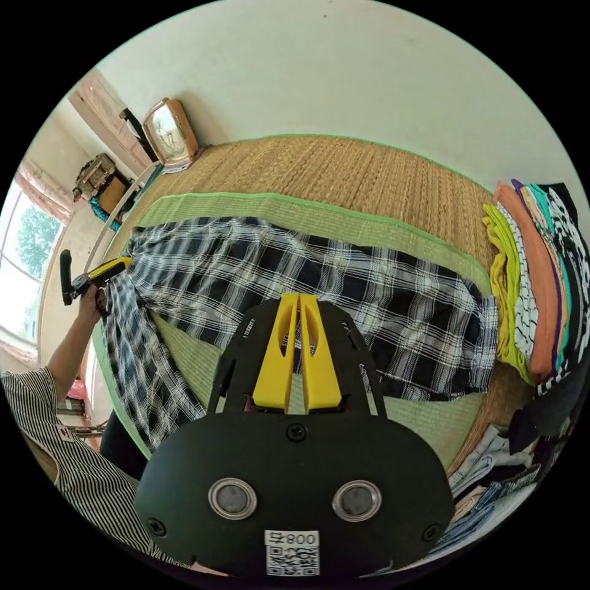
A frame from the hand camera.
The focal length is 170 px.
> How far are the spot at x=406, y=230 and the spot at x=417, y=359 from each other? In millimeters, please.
175 mm
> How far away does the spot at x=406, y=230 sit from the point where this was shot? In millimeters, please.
207 mm
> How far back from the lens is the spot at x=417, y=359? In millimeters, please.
161 mm
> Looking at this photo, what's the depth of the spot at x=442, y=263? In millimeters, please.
185 mm
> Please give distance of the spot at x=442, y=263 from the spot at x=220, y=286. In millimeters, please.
322 mm
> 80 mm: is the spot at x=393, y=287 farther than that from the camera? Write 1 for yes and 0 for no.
1
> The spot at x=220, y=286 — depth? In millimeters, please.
243 mm
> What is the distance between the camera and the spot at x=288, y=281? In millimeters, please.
223 mm
